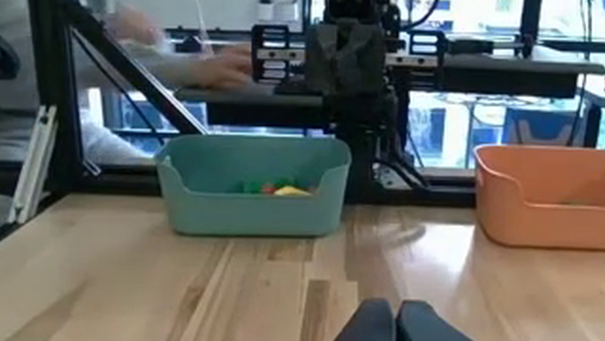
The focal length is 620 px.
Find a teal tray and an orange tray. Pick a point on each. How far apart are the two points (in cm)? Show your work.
Teal tray: pixel (210, 163), depth ≈ 72.5 cm
Orange tray: pixel (560, 179), depth ≈ 73.7 cm
Offset across the image ≈ 41.6 cm
Depth offset = 73.7 − 72.5 = 1.2 cm
Straight-line distance = √(offset across the image² + depth offset²) = √(41.6² + 1.2²) = 41.6 cm
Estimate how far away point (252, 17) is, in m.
3.113
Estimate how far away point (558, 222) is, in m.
0.622
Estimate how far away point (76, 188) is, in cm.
75.8
